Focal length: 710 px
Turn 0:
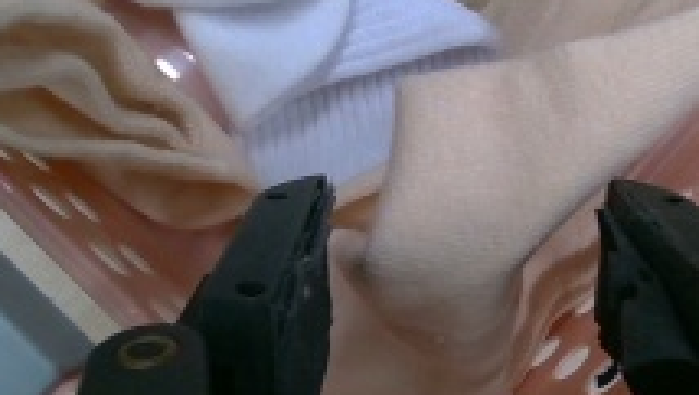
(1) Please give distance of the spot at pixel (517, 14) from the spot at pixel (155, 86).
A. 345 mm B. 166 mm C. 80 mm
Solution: C
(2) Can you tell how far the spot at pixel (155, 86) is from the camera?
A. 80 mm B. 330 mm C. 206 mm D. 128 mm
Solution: D
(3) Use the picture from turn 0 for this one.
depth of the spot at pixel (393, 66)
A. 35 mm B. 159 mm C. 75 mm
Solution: B
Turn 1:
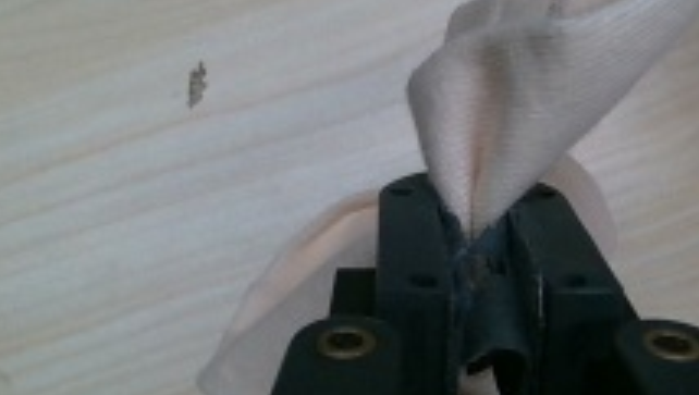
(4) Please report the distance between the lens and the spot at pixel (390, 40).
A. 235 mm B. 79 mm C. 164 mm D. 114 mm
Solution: A
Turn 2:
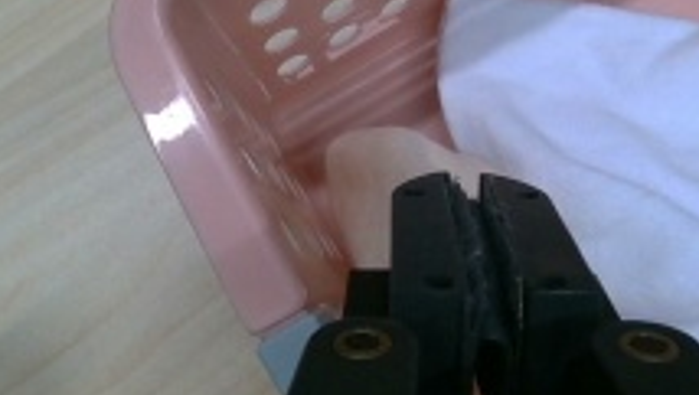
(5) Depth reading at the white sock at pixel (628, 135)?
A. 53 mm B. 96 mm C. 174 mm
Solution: C
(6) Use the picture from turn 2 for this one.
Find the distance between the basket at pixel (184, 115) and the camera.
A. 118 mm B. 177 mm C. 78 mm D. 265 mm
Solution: A
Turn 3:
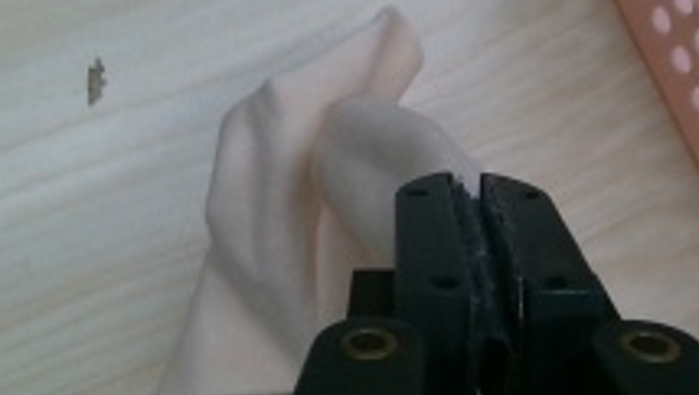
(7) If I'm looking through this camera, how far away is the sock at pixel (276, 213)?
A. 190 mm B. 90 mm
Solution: A
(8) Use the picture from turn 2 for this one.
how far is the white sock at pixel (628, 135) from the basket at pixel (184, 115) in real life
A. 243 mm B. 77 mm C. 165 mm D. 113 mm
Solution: D
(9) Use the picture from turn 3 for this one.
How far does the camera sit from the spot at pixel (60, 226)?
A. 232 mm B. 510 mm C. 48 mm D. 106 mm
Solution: A
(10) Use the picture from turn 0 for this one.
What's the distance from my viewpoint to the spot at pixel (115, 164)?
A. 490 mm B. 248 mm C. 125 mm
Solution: C
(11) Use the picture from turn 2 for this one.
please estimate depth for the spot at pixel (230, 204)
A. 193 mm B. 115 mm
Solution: B
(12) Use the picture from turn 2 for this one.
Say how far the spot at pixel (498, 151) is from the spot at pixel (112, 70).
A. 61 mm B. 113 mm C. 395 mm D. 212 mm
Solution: B
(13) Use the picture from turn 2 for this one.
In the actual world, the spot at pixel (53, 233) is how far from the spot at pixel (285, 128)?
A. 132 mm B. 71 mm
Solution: B
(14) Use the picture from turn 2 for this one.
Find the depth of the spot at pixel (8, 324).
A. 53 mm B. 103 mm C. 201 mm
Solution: C
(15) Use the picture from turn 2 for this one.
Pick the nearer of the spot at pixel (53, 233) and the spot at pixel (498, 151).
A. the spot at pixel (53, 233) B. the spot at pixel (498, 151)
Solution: B
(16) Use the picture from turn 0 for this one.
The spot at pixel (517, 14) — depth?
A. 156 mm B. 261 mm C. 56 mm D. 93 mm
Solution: A
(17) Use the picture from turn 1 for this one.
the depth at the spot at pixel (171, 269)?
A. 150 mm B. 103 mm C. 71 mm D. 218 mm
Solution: D
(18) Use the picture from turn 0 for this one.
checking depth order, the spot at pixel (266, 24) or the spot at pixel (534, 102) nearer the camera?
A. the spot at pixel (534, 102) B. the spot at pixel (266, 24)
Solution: A
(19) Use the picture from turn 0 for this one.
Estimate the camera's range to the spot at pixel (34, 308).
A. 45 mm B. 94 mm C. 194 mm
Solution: B
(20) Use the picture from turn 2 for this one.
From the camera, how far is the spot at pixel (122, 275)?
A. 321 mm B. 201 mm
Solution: B
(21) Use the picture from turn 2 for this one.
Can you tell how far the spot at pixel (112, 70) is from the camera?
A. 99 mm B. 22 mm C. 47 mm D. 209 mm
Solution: D
